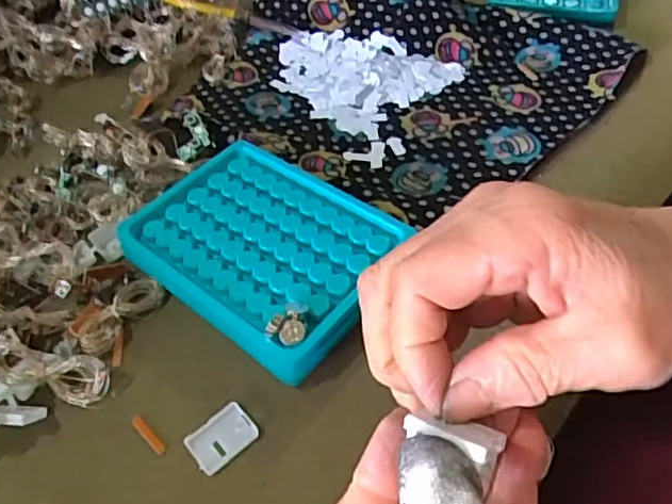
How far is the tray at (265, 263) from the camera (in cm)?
33.0
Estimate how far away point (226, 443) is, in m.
0.267
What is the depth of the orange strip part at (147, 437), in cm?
27.3
